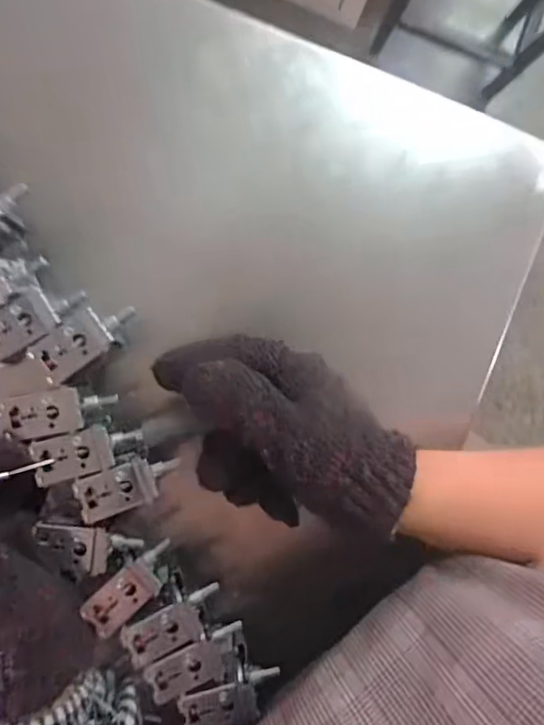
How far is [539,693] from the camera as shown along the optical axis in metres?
0.21

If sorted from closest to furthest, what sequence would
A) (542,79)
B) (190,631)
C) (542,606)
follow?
(542,606) → (190,631) → (542,79)

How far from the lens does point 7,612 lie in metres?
0.24

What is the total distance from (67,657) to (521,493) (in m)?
0.24

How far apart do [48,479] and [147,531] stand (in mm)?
108

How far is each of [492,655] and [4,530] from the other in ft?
0.73

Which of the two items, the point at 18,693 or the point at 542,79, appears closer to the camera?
the point at 18,693

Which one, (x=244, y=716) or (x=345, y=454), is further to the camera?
(x=244, y=716)

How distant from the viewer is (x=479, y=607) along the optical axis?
0.25 meters

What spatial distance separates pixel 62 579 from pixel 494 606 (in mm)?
205

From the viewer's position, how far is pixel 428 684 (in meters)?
0.24

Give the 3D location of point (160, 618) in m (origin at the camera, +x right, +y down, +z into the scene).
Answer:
(-0.058, 0.132, 0.294)

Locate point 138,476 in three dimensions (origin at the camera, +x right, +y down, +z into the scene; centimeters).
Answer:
(-6.8, 5.8, 28.8)

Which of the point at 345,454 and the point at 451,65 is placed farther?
the point at 451,65

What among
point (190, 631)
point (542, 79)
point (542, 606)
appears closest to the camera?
point (542, 606)

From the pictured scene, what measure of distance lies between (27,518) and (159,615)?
0.08 m

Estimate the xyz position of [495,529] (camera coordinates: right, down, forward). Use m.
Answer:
(0.120, 0.089, 0.304)

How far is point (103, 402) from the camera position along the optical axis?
30.2 cm

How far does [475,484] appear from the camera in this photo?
1.007ft

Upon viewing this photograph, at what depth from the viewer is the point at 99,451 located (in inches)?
11.29

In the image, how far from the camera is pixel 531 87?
50.53 inches

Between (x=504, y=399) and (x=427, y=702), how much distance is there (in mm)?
1254

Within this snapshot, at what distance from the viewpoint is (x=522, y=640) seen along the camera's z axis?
22.8cm
